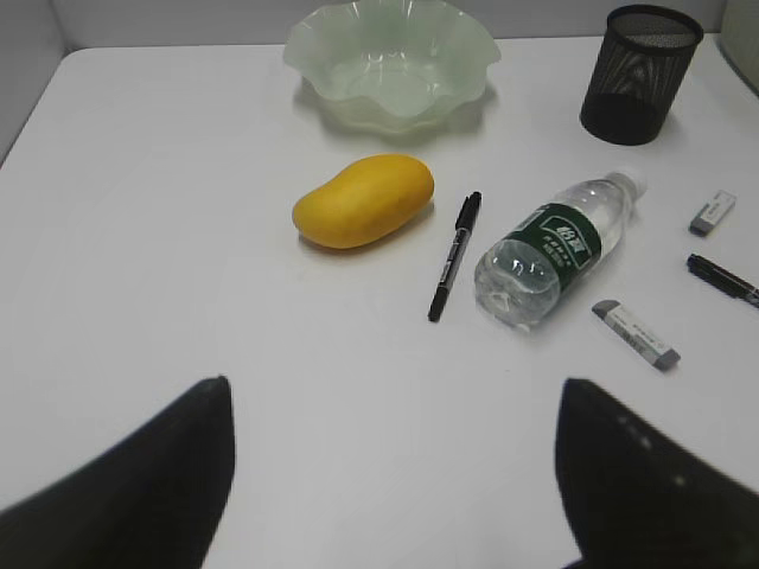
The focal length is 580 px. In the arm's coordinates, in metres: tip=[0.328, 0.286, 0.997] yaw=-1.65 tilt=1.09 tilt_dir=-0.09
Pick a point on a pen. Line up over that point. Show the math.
Pen: at (467, 213)
Going straight down, the gripper lands: below the picture
Gap right in the picture: about 0.075 m
Gap up in the picture: about 0.300 m
Picture right, in the arm's axes = (cos(yaw), sin(yaw)) = (cos(-1.65), sin(-1.65)) = (-0.079, -0.997)
Picture up, in the arm's axes = (-sin(yaw), cos(yaw)) = (0.997, -0.079)
Move = gap right * picture right + gap up * picture up = 0.075 * (-0.079, -0.997) + 0.300 * (0.997, -0.079) = (0.293, -0.098) m
New position = tip + move = (0.328, 0.286) + (0.293, -0.098) = (0.621, 0.188) m
Distance to move = sqrt(0.293^2 + (-0.098)^2) = 0.309 m
Lined up already (within 0.02 m)? 0.309 >= 0.02, so no
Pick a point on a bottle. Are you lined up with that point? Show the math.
Bottle: at (525, 272)
Going straight down, the gripper lands: below the picture
Gap right in the picture: about 0.100 m
Gap up in the picture: about 0.205 m
Picture right, in the arm's axes = (cos(yaw), sin(yaw)) = (cos(-1.65), sin(-1.65)) = (-0.079, -0.997)
Picture up, in the arm's axes = (-sin(yaw), cos(yaw)) = (0.997, -0.079)
Move = gap right * picture right + gap up * picture up = 0.100 * (-0.079, -0.997) + 0.205 * (0.997, -0.079) = (0.196, -0.116) m
New position = tip + move = (0.328, 0.286) + (0.196, -0.116) = (0.524, 0.170) m
Distance to move = sqrt(0.196^2 + (-0.116)^2) = 0.228 m
Lined up (within 0.02 m)? 0.228 >= 0.02, so no
